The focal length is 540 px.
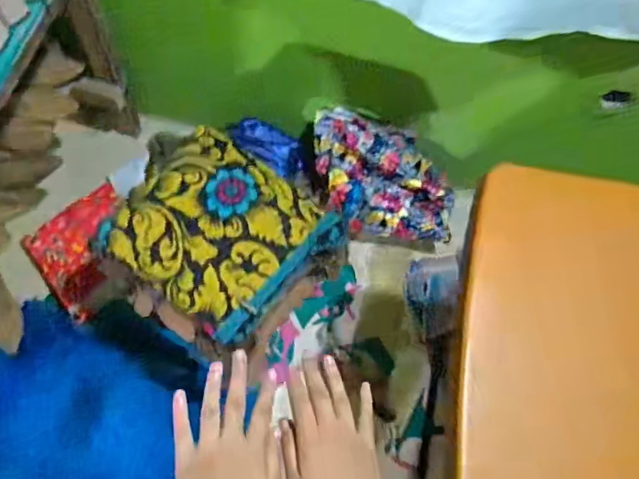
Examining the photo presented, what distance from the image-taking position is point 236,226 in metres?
0.768

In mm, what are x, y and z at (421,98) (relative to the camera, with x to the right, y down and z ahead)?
(233, -325, 1267)

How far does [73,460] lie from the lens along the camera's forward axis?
116.4 cm

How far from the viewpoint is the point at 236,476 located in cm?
44.2

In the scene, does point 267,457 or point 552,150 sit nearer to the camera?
point 267,457

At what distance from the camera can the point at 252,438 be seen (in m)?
0.465

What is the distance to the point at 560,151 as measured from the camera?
1.318 meters

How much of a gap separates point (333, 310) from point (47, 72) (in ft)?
2.674

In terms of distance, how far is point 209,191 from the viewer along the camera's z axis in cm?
79.1

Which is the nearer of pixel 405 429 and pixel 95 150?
pixel 405 429

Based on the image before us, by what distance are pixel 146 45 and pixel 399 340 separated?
2.891ft

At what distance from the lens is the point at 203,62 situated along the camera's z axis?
124.2 cm

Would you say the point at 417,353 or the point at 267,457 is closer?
the point at 267,457

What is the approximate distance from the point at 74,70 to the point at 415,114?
30.22 inches

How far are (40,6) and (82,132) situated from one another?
0.655 m

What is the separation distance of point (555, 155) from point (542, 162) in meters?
0.032

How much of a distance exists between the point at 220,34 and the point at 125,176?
0.413 meters

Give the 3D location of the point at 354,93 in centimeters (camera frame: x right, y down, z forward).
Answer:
(8.2, -34.6, 129.6)

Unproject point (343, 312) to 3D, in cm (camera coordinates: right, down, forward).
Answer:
(5.5, 17.3, 128.5)

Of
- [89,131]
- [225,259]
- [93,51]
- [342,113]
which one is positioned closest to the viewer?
[225,259]

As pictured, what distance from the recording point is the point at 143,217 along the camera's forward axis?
0.787m

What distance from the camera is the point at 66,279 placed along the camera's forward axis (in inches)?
47.65

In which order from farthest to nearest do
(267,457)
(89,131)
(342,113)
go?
(89,131) → (342,113) → (267,457)
